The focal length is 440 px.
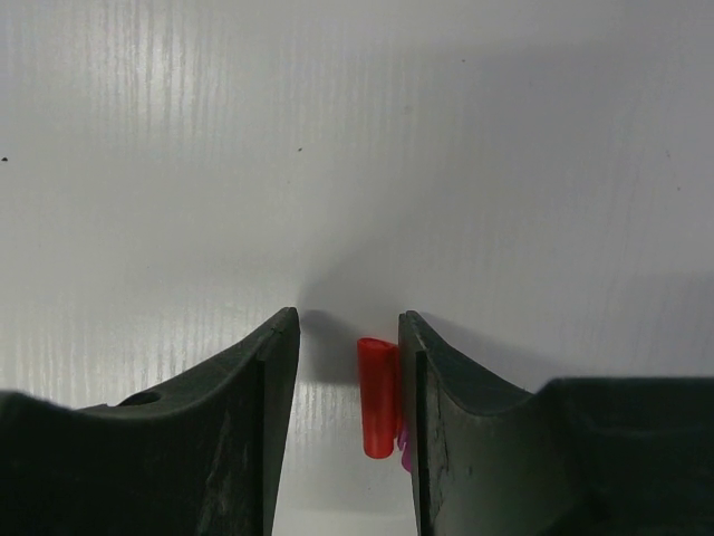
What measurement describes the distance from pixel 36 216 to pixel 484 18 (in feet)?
0.558

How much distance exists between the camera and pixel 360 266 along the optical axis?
151 mm

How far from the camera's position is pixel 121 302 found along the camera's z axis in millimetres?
161

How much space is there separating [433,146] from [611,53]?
0.198 feet

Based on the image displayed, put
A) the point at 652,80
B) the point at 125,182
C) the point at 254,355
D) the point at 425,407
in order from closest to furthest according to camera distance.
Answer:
the point at 425,407, the point at 254,355, the point at 652,80, the point at 125,182

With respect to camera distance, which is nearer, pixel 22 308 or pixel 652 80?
pixel 652 80

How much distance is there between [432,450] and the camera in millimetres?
71

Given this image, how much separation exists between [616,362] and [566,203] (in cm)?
5.7

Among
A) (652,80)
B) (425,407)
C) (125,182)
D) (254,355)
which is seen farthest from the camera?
(125,182)

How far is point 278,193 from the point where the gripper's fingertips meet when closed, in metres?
0.049

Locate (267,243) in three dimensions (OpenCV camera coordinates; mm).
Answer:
(-34, -7, 153)

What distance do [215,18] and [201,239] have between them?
0.240 ft

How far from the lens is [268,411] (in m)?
0.101

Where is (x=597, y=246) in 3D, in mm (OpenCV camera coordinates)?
(76, -6, 142)

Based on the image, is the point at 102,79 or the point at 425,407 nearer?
the point at 425,407

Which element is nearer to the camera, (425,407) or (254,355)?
(425,407)

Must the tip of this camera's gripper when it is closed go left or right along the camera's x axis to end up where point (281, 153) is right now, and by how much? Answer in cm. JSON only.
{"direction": "left", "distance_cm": 2.5}

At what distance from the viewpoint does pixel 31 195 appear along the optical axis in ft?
0.519

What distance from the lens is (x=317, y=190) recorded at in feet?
0.486

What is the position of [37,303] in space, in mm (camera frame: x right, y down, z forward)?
(-125, 15, 165)

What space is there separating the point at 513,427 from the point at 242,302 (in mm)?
129

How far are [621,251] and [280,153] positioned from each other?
0.117 meters

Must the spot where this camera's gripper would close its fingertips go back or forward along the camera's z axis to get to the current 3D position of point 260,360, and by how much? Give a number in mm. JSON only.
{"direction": "back", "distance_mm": 52}

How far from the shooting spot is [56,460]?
0.038 meters

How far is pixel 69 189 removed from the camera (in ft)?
0.513

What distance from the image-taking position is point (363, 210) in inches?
5.81

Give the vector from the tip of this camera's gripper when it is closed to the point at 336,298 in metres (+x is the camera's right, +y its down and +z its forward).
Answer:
(-0.007, -0.005, 0.004)
